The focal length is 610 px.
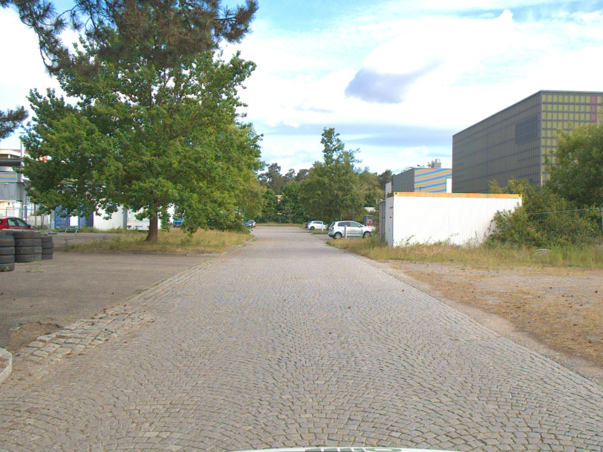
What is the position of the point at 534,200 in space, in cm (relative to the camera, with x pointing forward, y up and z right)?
(2946, 119, 1144)

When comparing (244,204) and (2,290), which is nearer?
(2,290)

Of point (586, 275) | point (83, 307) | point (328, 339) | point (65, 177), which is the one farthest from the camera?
point (65, 177)

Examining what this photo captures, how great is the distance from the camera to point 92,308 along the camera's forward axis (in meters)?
10.2

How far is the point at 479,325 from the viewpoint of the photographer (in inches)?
362

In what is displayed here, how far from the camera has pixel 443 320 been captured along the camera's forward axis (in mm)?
9510

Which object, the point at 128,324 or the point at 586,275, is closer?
the point at 128,324

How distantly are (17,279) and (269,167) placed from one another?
51.5ft

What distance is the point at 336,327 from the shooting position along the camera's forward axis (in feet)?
29.4

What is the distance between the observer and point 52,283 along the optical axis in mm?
13937

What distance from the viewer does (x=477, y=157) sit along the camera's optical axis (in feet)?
187

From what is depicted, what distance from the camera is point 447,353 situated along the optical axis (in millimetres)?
7237

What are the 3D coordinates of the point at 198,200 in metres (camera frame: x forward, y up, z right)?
(27.50, 1.09, -4.62)

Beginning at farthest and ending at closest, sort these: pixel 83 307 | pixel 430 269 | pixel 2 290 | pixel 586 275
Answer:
pixel 430 269 → pixel 586 275 → pixel 2 290 → pixel 83 307

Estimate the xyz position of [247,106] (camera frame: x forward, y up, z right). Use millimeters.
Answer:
(30069, 5603, -2681)

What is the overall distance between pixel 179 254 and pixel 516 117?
102 ft

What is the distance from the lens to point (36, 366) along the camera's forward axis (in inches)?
261

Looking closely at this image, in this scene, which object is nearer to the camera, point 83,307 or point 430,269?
point 83,307

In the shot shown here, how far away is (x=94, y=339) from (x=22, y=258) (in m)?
14.8

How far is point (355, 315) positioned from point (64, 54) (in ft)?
18.7

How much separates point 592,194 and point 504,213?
21.0 ft

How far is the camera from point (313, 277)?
1699 centimetres

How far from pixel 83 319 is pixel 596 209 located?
23458mm
